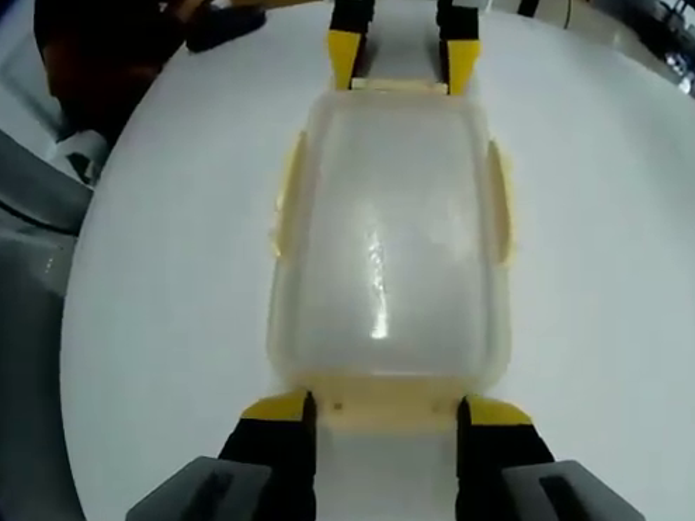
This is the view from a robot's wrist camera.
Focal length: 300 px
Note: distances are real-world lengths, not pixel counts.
The segment joining the spot at (162, 267) and the spot at (588, 222) has a length of 0.257m.
Comparing how far the spot at (162, 267) and the spot at (562, 246) are from the camera, the nearer is the spot at (562, 246).
The camera is separated from the spot at (350, 294) by 0.131m.
The spot at (135, 208) lies at a distance from the spot at (198, 110) of about 0.093m.
Seen from the camera, the spot at (588, 222) lies at a depth of 0.134m.
The distance from the camera to the spot at (190, 155) is 0.183m.
The camera sees the spot at (135, 208) at a depth of 0.175m.
